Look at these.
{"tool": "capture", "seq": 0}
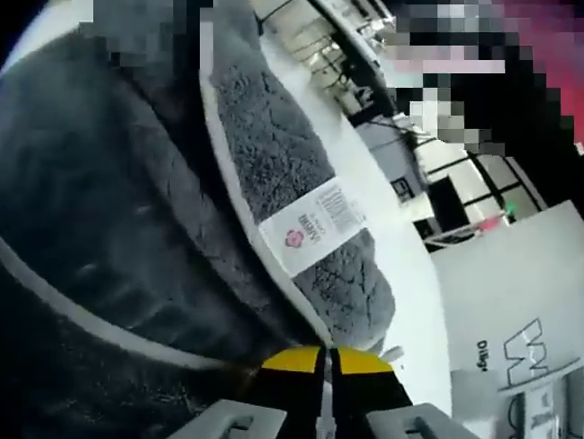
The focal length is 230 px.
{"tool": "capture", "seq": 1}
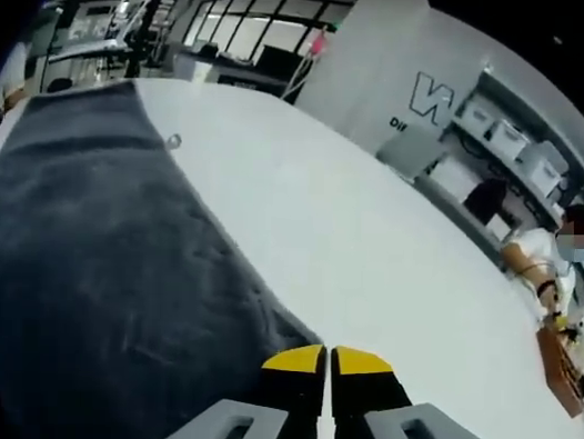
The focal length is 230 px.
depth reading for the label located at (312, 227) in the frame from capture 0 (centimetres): 11.4
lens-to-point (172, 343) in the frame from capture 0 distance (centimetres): 8.4
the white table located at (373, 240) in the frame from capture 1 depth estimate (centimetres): 33.8
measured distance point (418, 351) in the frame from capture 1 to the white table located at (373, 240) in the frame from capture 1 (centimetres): 18.0
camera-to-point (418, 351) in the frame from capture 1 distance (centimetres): 19.5
